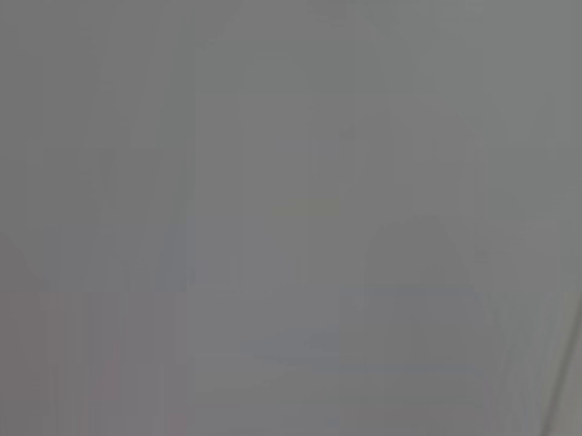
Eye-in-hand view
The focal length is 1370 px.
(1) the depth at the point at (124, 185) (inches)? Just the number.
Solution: 17.7
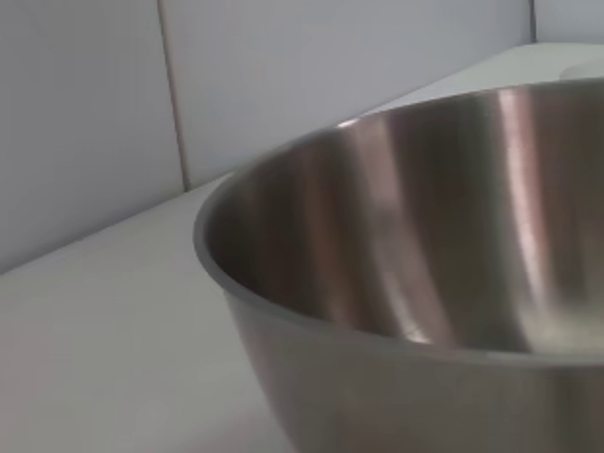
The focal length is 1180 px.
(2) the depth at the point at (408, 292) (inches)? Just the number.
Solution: 15.5
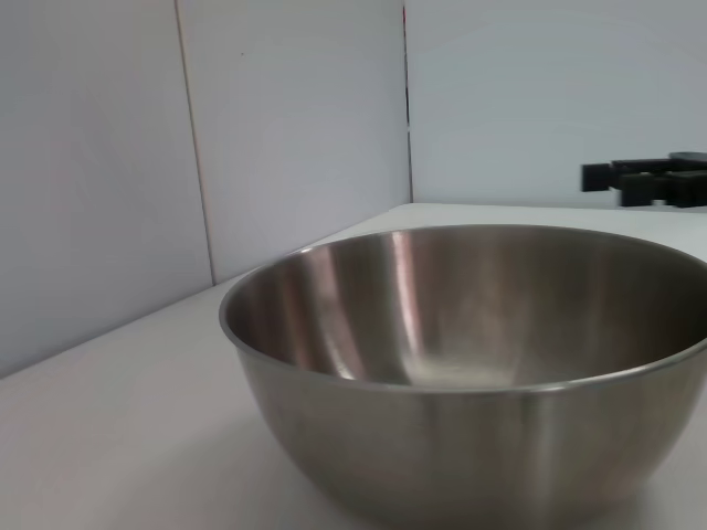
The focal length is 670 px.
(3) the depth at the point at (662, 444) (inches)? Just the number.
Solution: 9.6
